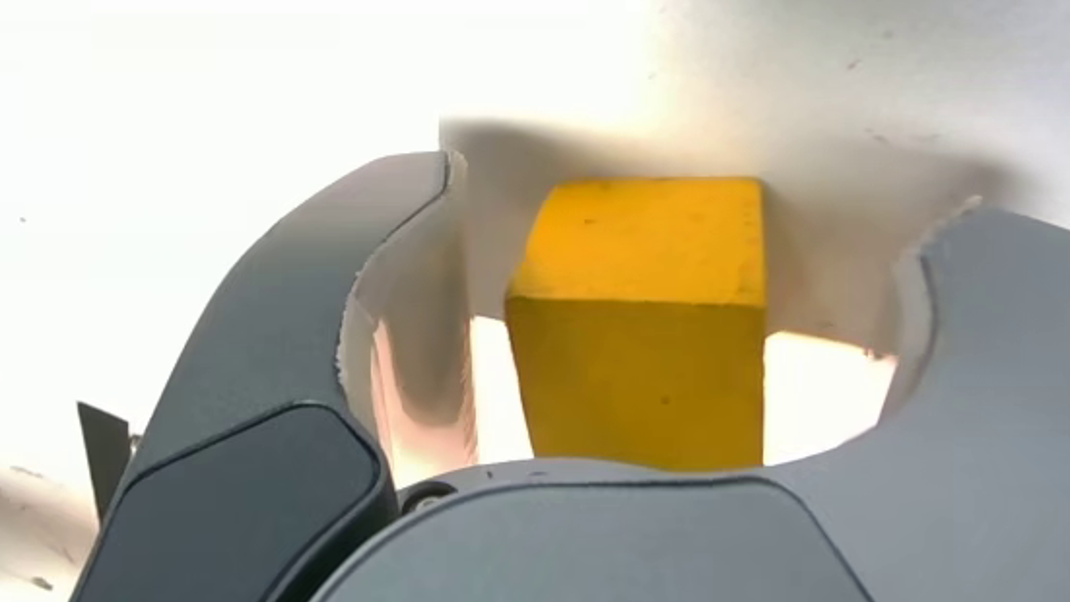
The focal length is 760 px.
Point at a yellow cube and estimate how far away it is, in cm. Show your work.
Position in the image: (643, 319)
Opposite edges: (507, 325), (766, 325)
Size in pixels = 766 - 507 = 259 px
Real size ≈ 3.8 cm
Depth = focal length × real size / size in pixels = 760 × 3.8 / 259 = 11.2 cm
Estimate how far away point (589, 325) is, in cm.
11.4
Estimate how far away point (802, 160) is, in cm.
13.4
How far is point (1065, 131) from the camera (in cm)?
11.9
